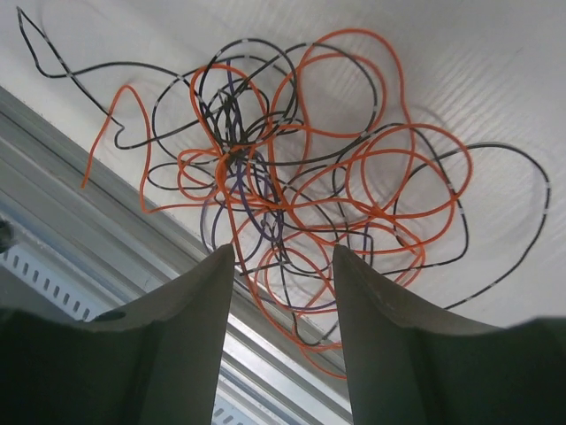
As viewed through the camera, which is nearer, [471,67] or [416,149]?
[471,67]

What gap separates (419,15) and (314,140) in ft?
0.26

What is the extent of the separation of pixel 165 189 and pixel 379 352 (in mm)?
201

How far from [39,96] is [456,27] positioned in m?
0.26

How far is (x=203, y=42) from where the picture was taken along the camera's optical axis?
0.20m

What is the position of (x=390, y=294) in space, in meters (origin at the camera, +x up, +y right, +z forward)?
(-0.022, 0.027, 0.095)

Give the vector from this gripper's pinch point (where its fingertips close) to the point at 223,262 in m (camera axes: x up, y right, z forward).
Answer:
(0.000, -0.023, -0.024)

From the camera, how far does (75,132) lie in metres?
0.24

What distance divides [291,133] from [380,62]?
6.0cm

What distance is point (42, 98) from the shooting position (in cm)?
23.8

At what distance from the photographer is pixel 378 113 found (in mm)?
190

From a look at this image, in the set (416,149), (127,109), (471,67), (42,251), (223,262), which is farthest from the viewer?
(42,251)

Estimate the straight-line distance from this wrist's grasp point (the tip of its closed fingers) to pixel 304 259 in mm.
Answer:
91

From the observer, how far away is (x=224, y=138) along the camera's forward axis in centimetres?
21.4

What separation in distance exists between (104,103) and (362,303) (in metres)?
0.22

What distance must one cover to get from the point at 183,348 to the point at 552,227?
0.20 meters

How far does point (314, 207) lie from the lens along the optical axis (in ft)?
0.73

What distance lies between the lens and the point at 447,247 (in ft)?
0.69

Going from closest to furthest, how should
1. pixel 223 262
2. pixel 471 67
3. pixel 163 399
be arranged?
pixel 163 399 → pixel 223 262 → pixel 471 67

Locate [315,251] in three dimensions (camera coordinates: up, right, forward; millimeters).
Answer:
(-25, 16, 234)

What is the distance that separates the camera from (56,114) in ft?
0.79

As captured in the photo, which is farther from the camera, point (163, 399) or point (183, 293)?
point (183, 293)

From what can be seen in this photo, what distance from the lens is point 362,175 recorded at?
206 mm

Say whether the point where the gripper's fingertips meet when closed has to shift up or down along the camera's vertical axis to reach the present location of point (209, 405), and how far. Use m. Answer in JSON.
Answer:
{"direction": "down", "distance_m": 0.040}

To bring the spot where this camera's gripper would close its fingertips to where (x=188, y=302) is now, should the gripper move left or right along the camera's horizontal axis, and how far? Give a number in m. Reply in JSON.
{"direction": "left", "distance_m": 0.024}

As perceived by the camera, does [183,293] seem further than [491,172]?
No

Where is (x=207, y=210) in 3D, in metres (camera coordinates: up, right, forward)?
(0.003, -0.058, 0.243)
